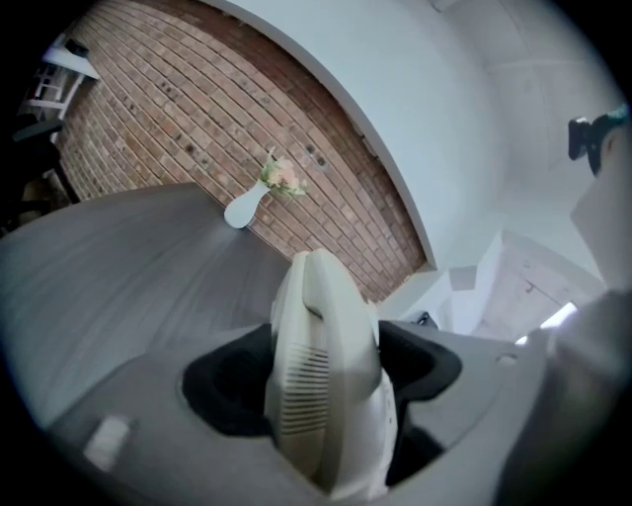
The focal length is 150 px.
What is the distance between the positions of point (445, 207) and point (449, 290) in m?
0.809

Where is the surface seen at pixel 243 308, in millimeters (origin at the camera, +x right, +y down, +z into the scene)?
(-180, 133, 314)

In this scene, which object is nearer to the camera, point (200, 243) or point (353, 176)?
point (200, 243)

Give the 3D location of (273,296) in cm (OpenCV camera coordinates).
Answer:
(-14.7, 14.1, 44.3)

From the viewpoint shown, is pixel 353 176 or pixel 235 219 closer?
pixel 235 219

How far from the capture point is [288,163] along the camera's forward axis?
490 mm

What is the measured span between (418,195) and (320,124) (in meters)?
0.587

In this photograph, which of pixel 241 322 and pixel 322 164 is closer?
pixel 241 322

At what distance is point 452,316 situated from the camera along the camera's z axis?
1.566 meters

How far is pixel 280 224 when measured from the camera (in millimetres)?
703

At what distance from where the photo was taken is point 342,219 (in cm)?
77.3

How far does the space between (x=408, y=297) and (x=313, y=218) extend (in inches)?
37.52

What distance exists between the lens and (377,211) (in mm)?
803

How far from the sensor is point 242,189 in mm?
589

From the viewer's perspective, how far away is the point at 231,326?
0.830 feet

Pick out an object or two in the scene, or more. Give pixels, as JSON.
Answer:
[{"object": "handset", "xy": [323, 395]}]

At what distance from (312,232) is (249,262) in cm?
37.5

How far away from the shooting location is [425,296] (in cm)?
98.2
